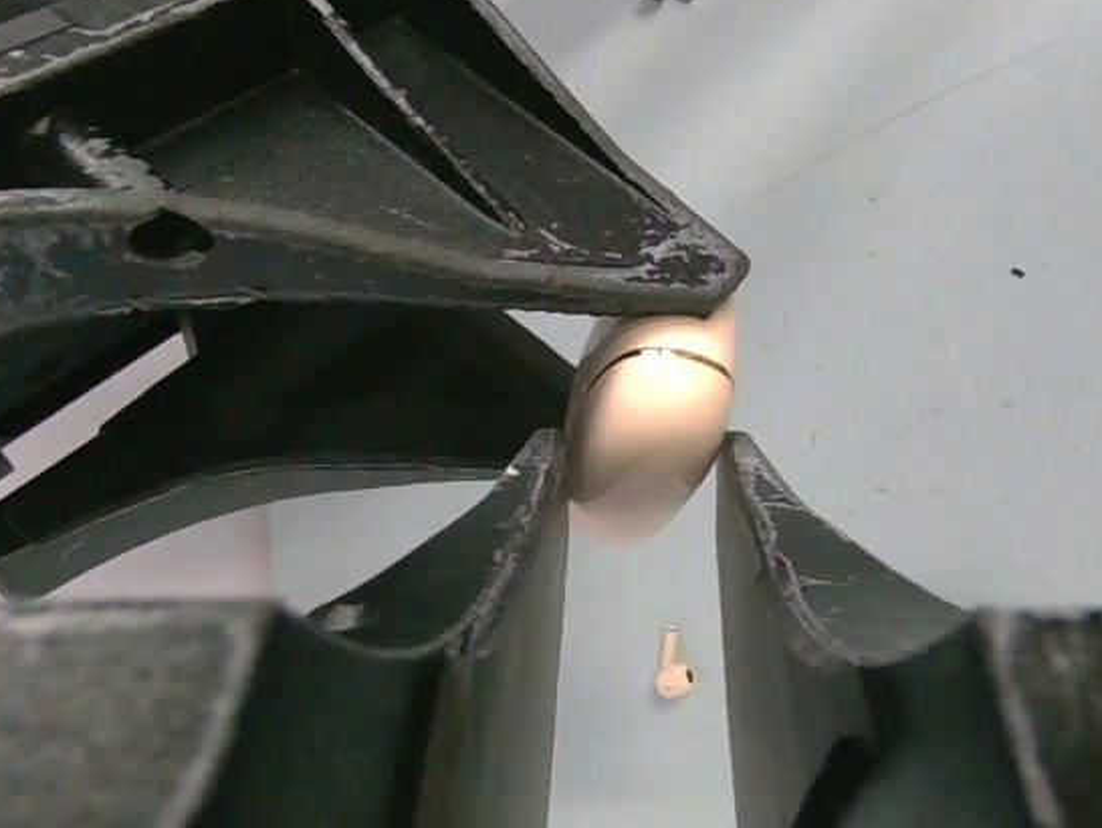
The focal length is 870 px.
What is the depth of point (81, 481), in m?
0.152
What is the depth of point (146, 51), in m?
0.112
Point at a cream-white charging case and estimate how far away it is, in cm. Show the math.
Pixel: (646, 435)
Opposite edges: (568, 416), (727, 426)
Span in the image = √((727 - 568)² + (426 - 416)²) = 159 px
Actual span ≈ 2.5 cm
Depth = focal length × actual span / span in the image = 870 × 2.5 / 159 = 13.7 cm
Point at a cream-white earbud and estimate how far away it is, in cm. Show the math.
Pixel: (673, 667)
Opposite edges: (674, 627), (674, 699)
Span in the image = 699 - 627 = 72 px
Actual span ≈ 3.2 cm
Depth = focal length × actual span / span in the image = 870 × 3.2 / 72 = 38.7 cm
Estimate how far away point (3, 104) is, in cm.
10.1
